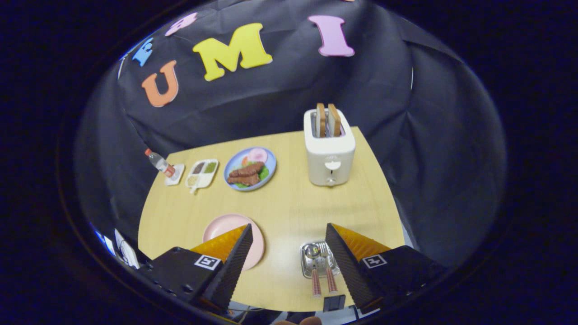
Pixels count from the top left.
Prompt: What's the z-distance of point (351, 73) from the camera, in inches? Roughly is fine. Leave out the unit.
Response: 20

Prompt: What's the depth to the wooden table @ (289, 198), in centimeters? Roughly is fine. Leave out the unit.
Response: 43

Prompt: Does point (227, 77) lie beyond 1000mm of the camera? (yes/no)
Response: no

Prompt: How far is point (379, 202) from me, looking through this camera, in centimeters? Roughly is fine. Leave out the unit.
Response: 36

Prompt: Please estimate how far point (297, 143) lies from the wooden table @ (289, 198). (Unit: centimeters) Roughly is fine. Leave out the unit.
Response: 27

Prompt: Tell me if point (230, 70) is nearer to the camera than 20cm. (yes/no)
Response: no

